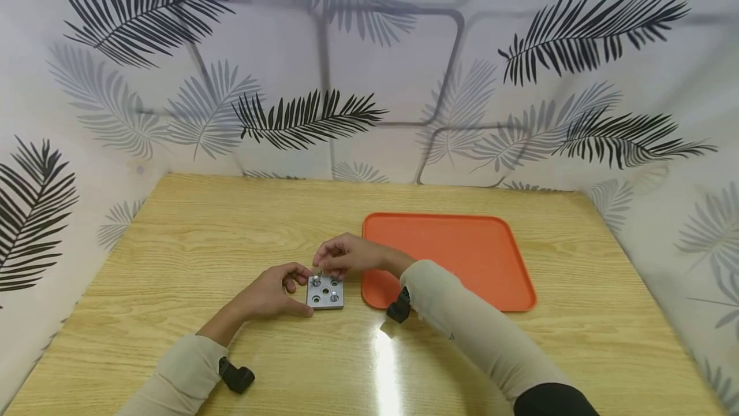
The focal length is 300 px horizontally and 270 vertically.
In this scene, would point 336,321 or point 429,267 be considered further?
point 336,321

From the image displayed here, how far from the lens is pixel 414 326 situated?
0.484 meters

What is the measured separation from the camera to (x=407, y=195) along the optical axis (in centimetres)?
68.5

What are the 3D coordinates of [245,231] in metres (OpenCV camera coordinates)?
(-0.245, 0.052, 0.596)

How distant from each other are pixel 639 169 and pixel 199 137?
0.853m

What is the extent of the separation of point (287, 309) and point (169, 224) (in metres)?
0.339

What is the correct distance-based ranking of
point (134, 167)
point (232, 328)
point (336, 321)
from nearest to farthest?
point (232, 328) < point (336, 321) < point (134, 167)

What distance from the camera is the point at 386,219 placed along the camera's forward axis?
24.02 inches

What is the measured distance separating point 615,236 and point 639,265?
0.081 meters

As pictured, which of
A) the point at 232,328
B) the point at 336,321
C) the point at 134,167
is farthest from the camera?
the point at 134,167

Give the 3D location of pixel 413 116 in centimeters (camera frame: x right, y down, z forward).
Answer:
(8.0, -18.0, 52.9)

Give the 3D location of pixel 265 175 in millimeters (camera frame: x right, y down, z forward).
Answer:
(-235, -83, 683)

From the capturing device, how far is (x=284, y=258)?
0.561 m

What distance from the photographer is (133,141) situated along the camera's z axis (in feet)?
1.807

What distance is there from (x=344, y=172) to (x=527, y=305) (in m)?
0.455

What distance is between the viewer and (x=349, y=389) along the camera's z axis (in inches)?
16.80

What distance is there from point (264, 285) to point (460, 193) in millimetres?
471

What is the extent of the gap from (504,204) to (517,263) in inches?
6.82

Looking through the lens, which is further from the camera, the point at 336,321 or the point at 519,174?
the point at 519,174

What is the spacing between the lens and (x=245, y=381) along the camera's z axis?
1.328 ft

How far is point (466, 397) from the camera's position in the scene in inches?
16.76

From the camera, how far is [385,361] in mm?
453
